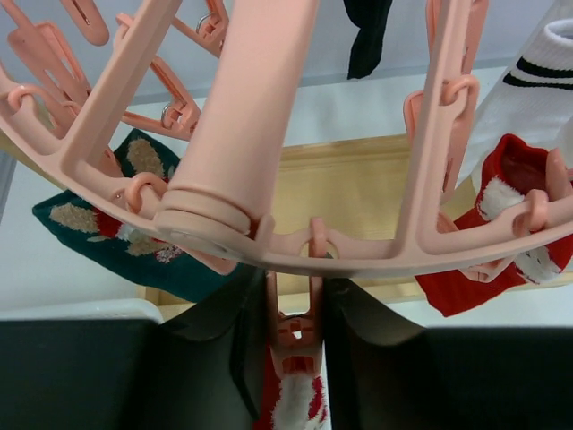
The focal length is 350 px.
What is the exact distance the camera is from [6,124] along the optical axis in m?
0.115

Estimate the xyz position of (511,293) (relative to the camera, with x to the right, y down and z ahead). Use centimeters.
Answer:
(30.0, 10.6, 47.1)

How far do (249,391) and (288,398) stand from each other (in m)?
0.051

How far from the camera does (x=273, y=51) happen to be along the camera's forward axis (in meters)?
0.101

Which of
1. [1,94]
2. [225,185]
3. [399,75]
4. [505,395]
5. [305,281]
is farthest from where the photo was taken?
[399,75]

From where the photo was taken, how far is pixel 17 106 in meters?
0.122

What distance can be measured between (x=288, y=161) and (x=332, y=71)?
0.223 m

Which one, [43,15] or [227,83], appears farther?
[43,15]

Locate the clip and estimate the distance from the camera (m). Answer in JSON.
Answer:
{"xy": [294, 336], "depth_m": 0.120}

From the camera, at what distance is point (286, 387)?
4.97 inches

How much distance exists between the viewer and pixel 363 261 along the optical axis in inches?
3.74

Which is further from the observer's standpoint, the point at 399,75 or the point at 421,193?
the point at 399,75

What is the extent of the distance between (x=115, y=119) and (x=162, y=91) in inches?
23.23

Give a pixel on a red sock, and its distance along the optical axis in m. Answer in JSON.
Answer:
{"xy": [294, 408], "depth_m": 0.129}

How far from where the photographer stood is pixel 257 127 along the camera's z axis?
3.78 inches

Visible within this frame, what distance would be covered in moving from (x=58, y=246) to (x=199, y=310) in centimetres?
57.6

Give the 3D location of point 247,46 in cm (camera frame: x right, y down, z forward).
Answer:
(-1.3, -4.9, 10.1)

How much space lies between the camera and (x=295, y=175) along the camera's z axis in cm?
56.0

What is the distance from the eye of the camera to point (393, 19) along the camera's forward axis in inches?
22.07
